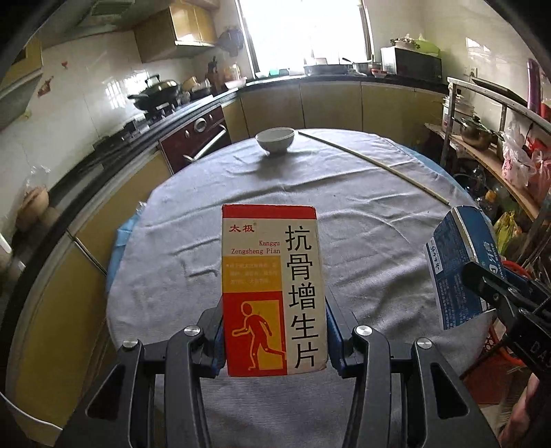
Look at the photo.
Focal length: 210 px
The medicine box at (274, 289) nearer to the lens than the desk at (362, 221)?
yes

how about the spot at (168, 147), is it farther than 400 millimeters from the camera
yes

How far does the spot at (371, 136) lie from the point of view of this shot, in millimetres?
613 millimeters

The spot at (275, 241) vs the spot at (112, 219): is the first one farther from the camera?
no

